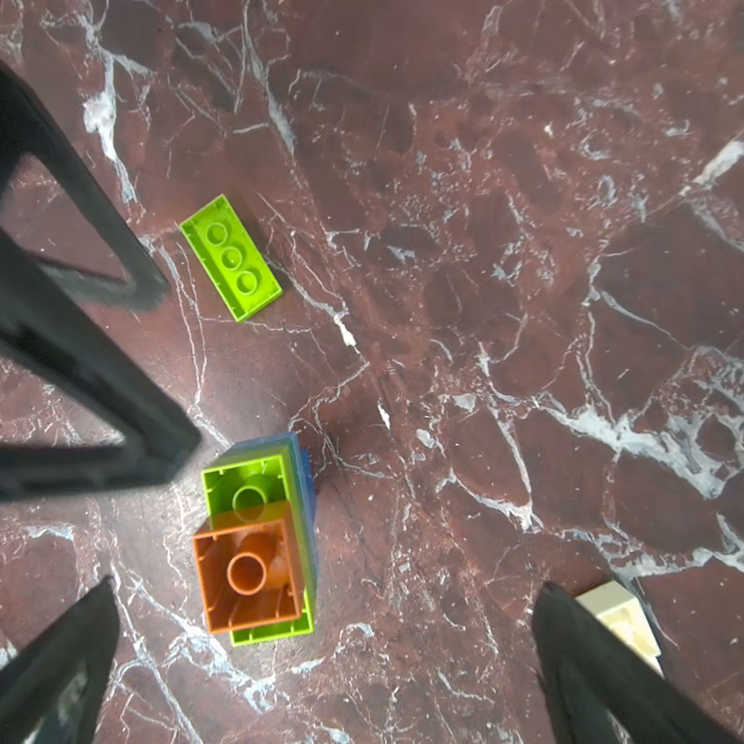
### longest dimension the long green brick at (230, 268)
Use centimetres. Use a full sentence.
The longest side of the long green brick at (230, 268) is approximately 6.6 centimetres.

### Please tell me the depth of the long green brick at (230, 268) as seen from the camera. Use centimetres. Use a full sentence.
The long green brick at (230, 268) appears at a camera distance of 24.7 centimetres.

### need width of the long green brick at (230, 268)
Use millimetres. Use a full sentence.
The width of the long green brick at (230, 268) is 32 millimetres.

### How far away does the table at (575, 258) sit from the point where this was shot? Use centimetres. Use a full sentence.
The table at (575, 258) has a depth from the camera of 25.2 centimetres.

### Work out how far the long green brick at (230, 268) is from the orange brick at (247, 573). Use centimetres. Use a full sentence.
The long green brick at (230, 268) and the orange brick at (247, 573) are 16.1 centimetres apart.

